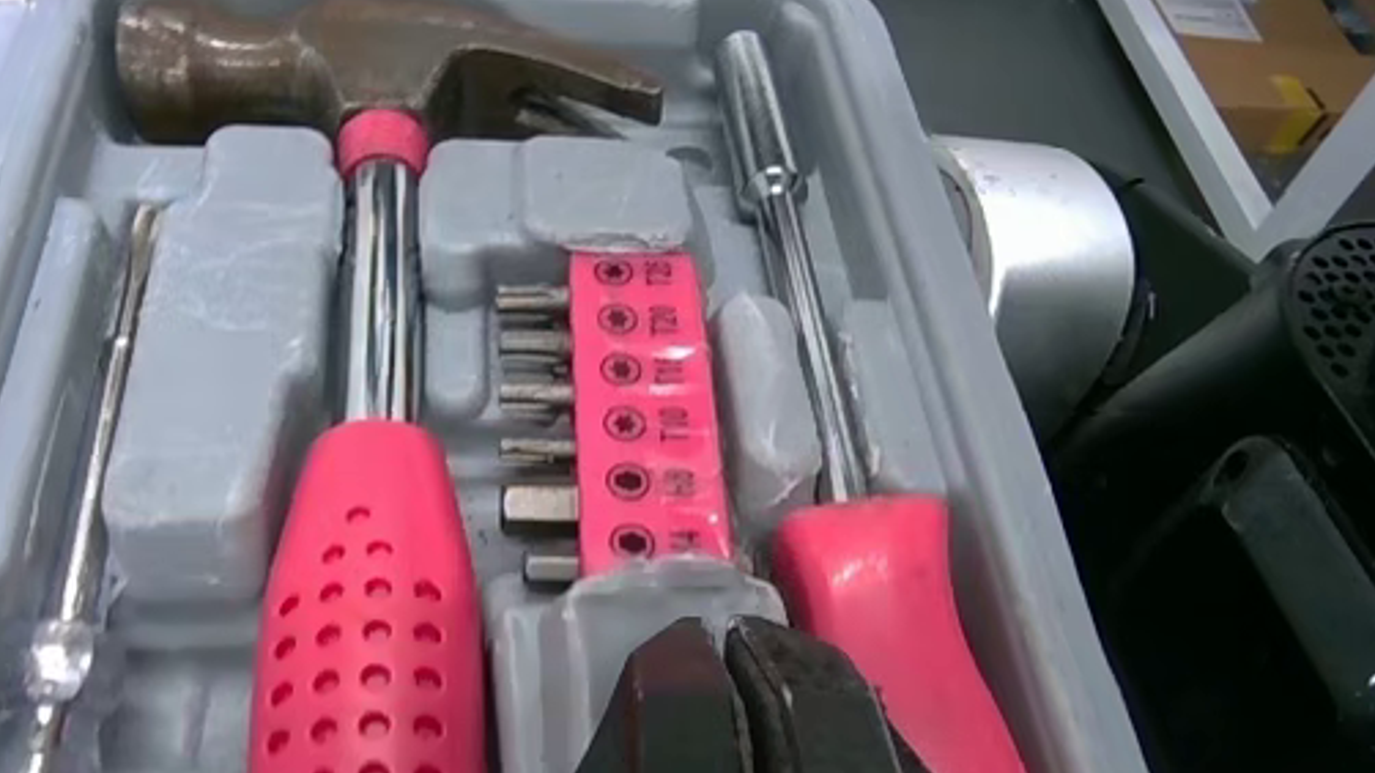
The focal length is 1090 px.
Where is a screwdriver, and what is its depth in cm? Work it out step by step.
Location: (858, 563)
Opposite edges: (784, 594), (947, 545)
Span in pixels = sqrt((947 - 784)^2 + (594 - 545)^2) = 170 px
Physical span ≈ 1.8 cm
Depth = focal length * physical span / span in pixels = 1090 * 1.8 / 170 = 11.5 cm
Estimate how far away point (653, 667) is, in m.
0.086
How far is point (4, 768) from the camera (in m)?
0.098
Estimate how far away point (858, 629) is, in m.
0.111
